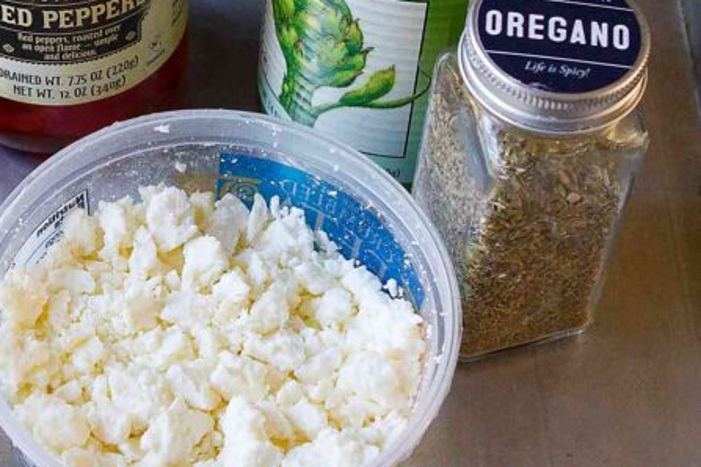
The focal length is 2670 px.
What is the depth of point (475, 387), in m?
0.697
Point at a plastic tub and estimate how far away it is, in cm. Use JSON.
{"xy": [245, 174], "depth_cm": 71.0}
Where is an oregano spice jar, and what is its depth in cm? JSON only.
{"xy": [532, 151], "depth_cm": 63.8}
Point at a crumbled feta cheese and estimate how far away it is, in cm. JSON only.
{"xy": [206, 351], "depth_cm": 65.4}
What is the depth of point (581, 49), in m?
0.632
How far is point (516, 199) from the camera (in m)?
0.648
